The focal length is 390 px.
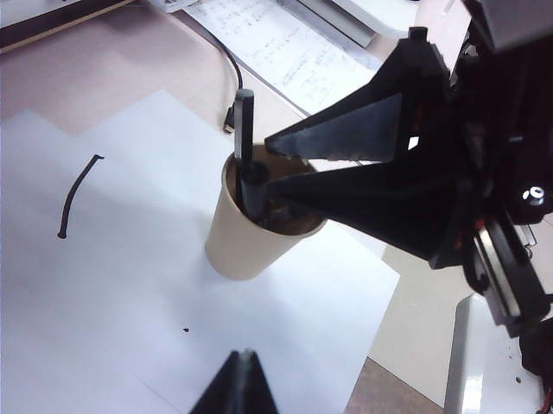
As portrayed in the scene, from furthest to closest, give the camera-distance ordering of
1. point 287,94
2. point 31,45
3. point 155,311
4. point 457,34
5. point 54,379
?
point 457,34 → point 287,94 → point 31,45 → point 155,311 → point 54,379

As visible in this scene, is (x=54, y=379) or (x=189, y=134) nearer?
(x=54, y=379)

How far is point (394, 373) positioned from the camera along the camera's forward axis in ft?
3.914

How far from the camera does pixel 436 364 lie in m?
1.272

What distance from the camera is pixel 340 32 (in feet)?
1.954

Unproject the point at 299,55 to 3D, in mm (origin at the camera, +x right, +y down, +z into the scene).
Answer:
(20, -200, 516)

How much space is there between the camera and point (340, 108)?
192mm

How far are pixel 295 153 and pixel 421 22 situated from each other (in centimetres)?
68.1

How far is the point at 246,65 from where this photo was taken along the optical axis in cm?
46.0

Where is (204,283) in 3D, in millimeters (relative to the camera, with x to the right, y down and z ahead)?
(-60, 57, 298)

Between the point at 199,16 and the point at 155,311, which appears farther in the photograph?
the point at 199,16

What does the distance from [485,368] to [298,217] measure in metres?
0.243

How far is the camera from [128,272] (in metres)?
0.279

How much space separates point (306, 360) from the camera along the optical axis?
0.974 ft

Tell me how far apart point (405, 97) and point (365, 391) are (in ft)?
3.614

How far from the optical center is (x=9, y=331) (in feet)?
0.765
